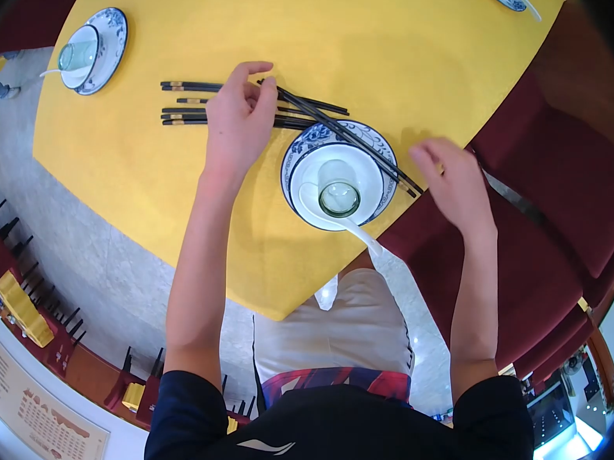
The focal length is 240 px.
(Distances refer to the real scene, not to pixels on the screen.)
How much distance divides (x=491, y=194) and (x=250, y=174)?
68.2 centimetres

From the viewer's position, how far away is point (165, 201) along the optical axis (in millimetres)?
353

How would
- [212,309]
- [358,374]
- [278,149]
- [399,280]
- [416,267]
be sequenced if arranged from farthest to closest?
1. [399,280]
2. [416,267]
3. [358,374]
4. [278,149]
5. [212,309]

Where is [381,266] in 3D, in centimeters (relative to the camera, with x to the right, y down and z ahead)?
(46.0, 22.5, 141.6)

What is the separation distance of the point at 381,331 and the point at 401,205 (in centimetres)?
29.8

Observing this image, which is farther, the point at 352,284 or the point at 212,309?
the point at 352,284

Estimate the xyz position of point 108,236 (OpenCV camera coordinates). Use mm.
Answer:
(-1398, 39, 1257)

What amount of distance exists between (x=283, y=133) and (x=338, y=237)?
0.189 meters

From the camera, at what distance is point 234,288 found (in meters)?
0.465

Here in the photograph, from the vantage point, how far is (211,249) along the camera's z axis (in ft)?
0.820

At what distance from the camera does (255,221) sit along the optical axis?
381 millimetres

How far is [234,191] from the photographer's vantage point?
0.817 feet

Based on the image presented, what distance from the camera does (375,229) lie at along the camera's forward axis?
15.17 inches

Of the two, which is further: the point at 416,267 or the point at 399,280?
the point at 399,280

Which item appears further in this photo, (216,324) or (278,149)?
(278,149)

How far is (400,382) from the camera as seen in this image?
40.8 cm

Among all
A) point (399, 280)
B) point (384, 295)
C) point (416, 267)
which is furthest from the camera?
point (399, 280)

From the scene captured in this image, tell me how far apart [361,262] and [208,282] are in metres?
0.519

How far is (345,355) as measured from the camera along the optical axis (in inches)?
18.01

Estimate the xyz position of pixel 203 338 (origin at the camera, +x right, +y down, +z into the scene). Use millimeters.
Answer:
(-133, 141, 267)

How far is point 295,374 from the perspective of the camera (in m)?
0.437

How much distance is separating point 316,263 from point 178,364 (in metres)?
0.284

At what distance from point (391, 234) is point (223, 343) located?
1856 mm
